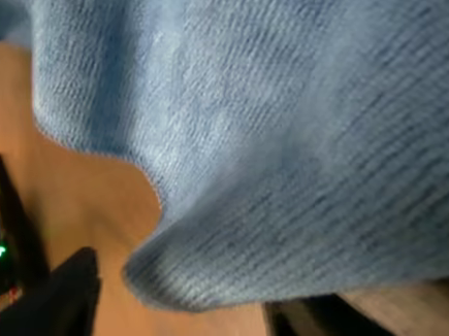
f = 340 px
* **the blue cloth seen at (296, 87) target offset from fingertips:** right 27 millimetres, up 52 millimetres, forward 4 millimetres
